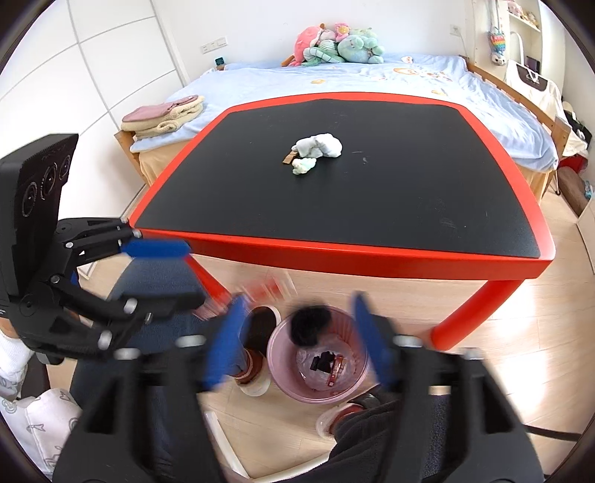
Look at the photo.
How far from the camera would you say the tissue wads at (319, 145) is? Measure in millimetres. Roughly is fine.
Answer: 308 mm
Is the spot at (320, 294) more than 1500 mm from where the picture was taken? Return a boolean.
Answer: false
What is the direct line distance between the tissue wads at (319, 145) and the spot at (261, 377)? Measure in millimetres. Roughly is fine.
Answer: 558 mm
